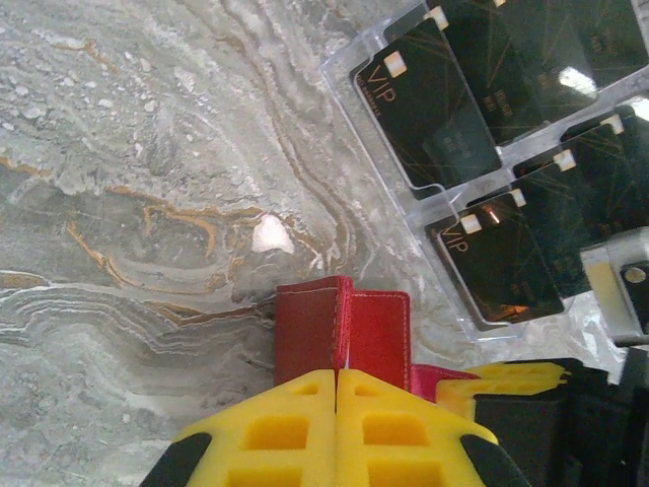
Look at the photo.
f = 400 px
Find which of the snapped-shut red card holder and the dark credit card @ (492, 249) lies farther from the camera.
=> The dark credit card
Before I do anything, I need to know how wide the dark credit card @ (492, 249) is. Answer in cm.
=> 4.6 cm
So how far is the dark credit card @ (492, 249) from the black credit card @ (481, 43), in cm?
=> 11.3 cm
